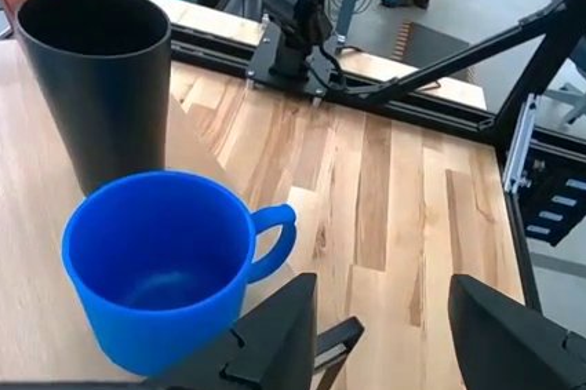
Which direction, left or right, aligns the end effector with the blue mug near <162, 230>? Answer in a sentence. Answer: Compared with the jaws, the blue mug near <162, 230> is off to the left.
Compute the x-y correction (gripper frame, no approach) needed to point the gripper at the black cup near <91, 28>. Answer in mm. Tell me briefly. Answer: Go 170 mm to the left and 73 mm up.
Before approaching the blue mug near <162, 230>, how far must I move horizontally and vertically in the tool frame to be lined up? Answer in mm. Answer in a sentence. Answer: The gripper should go 119 mm to the left and 39 mm down.
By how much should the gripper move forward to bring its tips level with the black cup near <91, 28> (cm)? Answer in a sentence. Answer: Ignoring sideways offset, the black cup near <91, 28> is ahead of the fingertips along the gripper's pointing direction by 19.8 cm.
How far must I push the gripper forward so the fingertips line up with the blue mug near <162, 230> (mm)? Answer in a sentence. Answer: The approach depth from the fingertips to the blue mug near <162, 230> is about 142 mm.
